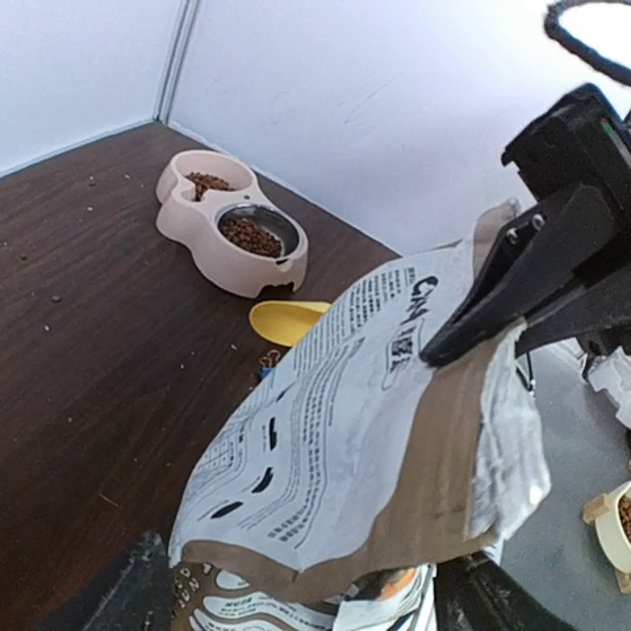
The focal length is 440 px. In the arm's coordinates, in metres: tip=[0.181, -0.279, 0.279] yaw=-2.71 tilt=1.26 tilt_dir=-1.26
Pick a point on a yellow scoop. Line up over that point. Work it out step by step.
Yellow scoop: pixel (280, 321)
Going straight down, the gripper lands: below the picture
Offset right in the picture: about 0.052 m
Offset up in the picture: about 0.333 m
Picture right, in the arm's axes = (cos(yaw), sin(yaw)) = (cos(-2.71), sin(-2.71)) = (-0.908, -0.418)
Picture up, in the arm's axes = (-sin(yaw), cos(yaw)) = (0.418, -0.908)
Move = offset right * picture right + offset up * picture up = 0.052 * (-0.908, -0.418) + 0.333 * (0.418, -0.908) = (0.092, -0.324) m
Goal = tip + move = (0.181, -0.279) + (0.092, -0.324) = (0.273, -0.603) m
Distance to move = sqrt(0.092^2 + (-0.324)^2) = 0.337 m
Lined up already (within 0.02 m)? 0.337 >= 0.02, so no
